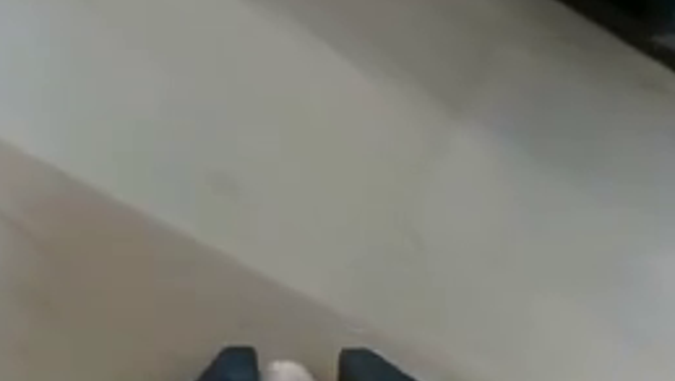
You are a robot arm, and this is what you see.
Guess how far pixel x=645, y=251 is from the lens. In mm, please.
126
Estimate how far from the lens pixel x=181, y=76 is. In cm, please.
10.8
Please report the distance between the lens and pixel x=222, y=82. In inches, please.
4.3
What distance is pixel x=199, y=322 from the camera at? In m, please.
0.107
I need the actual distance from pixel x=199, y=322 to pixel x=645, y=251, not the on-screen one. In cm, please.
6.4
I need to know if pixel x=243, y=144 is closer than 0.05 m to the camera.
No.
